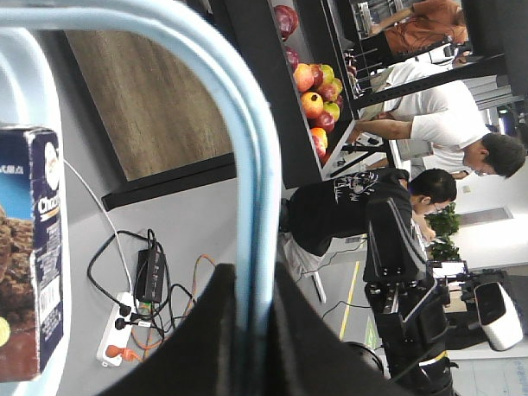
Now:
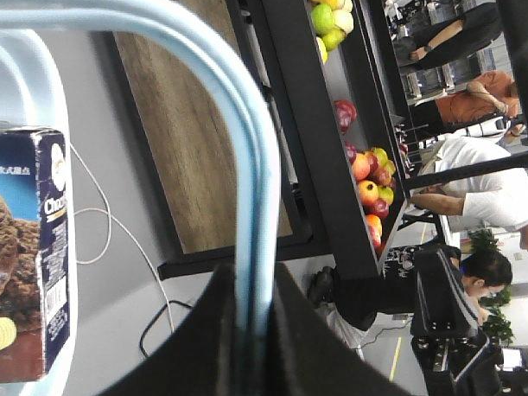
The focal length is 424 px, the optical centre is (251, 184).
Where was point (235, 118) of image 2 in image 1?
moved
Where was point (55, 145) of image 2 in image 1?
moved
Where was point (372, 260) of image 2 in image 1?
[316, 168]
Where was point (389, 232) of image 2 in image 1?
[334, 145]
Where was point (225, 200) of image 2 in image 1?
[166, 120]
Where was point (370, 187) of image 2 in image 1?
[314, 97]
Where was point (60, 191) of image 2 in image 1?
moved
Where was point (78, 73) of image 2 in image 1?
out of view
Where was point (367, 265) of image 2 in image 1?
[311, 173]
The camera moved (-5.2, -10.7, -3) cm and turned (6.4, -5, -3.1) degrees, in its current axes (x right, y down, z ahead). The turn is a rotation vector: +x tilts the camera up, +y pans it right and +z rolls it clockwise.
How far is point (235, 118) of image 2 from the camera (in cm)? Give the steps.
Match in image 1: it moved, so can't triangulate
Depth ≈ 9.1 cm
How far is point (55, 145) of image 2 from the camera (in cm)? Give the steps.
Match in image 1: it moved, so can't triangulate
Depth ≈ 21.8 cm
